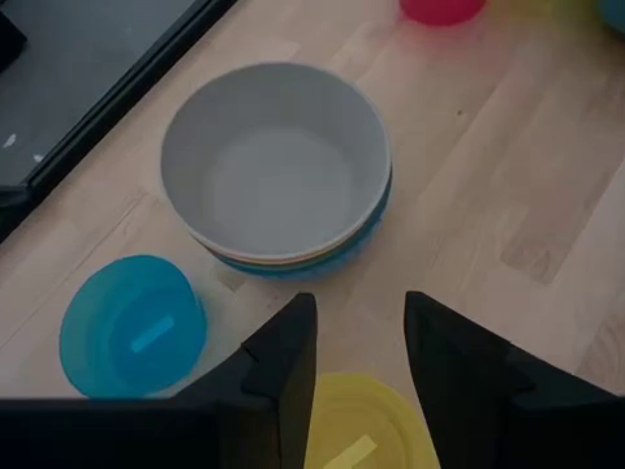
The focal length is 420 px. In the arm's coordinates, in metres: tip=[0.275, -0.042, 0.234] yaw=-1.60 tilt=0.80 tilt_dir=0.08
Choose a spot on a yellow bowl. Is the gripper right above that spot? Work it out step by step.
Yellow bowl: at (353, 420)
Spot straight below the gripper: (373, 396)
Offset right in the picture ≈ -0.016 m
Offset up in the picture ≈ -0.017 m
Picture right, in the arm's axes = (cos(yaw), sin(yaw)) = (cos(-1.60), sin(-1.60)) = (-0.029, -1.000)
Picture up, in the arm's axes = (-sin(yaw), cos(yaw)) = (1.000, -0.029)
Move = offset right × picture right + offset up × picture up = -0.016 × (-0.029, -1.000) + (-0.017) × (1.000, -0.029) = (-0.017, 0.016) m
Target = tip + move = (0.275, -0.042) + (-0.017, 0.016) = (0.258, -0.026) m
Distance to move = √((-0.017)² + 0.016²) = 0.023 m
Lined up (within 0.02 m)? 0.023 ≥ 0.02, so no
